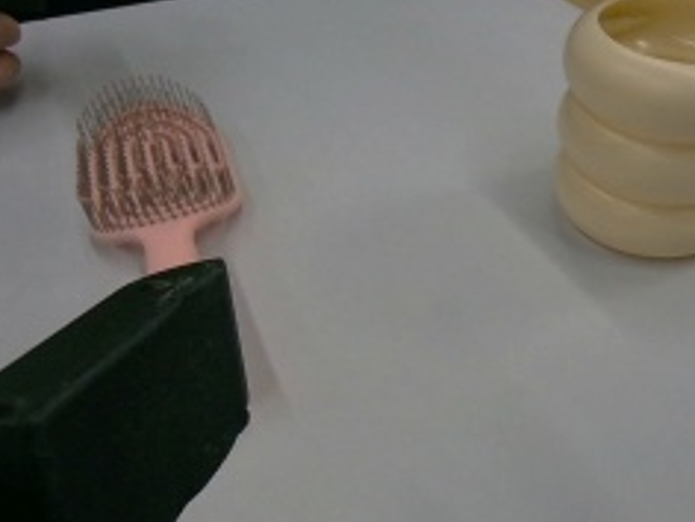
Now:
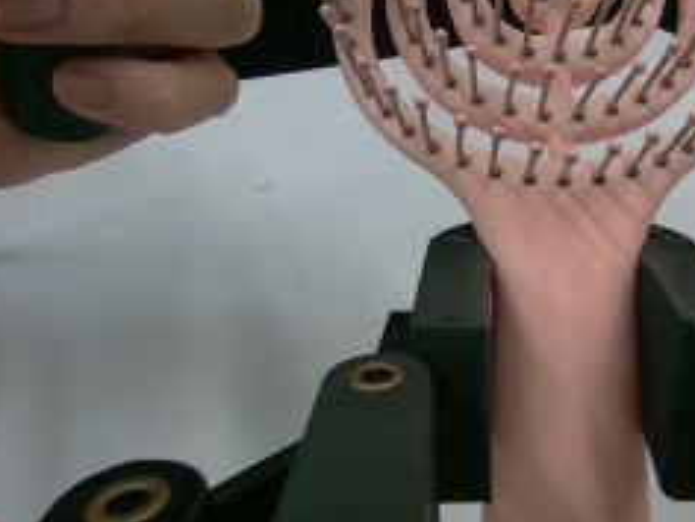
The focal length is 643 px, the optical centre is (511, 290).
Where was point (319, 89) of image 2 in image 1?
[158, 19]
